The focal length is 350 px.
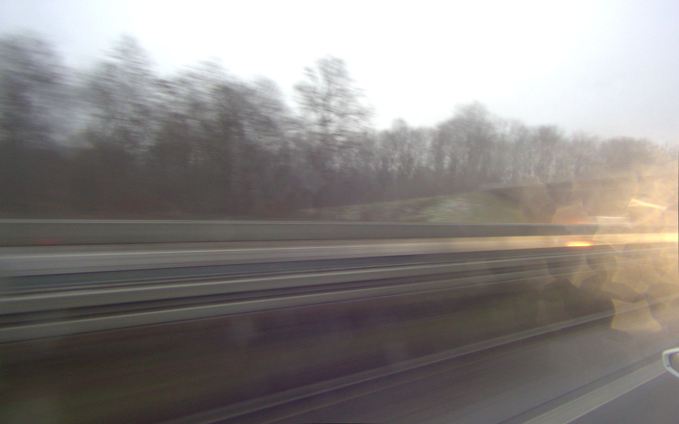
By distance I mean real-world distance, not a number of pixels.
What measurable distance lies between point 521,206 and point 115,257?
49.8 m

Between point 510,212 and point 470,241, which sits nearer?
point 470,241

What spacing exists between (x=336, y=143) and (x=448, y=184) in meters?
21.8

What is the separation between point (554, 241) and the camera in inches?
276

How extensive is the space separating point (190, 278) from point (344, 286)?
1605mm

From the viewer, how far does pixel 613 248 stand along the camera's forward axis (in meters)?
7.34

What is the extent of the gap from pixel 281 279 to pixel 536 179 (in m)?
47.9

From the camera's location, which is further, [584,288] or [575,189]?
[575,189]

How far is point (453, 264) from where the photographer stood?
4721 mm

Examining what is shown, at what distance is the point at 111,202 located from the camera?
2956mm

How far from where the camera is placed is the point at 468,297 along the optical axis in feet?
17.7

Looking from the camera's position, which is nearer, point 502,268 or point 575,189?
point 502,268

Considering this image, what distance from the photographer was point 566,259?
6316mm

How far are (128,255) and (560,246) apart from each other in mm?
7320

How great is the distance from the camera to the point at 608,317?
203 inches

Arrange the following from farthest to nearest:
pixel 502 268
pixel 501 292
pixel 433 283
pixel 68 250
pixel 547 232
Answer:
pixel 547 232, pixel 501 292, pixel 502 268, pixel 433 283, pixel 68 250

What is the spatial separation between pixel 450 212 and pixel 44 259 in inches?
1664

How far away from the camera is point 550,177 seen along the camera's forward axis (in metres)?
42.4

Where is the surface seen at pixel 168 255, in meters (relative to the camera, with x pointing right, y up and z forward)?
(-1.61, -0.36, 3.24)

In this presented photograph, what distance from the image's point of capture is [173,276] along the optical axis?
3.59 m

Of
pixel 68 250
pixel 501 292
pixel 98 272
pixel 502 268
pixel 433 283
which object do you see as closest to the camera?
pixel 68 250

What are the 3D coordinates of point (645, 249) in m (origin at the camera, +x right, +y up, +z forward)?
(7.05, -0.78, 8.08)

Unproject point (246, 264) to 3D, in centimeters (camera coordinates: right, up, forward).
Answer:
(-110, -55, 399)
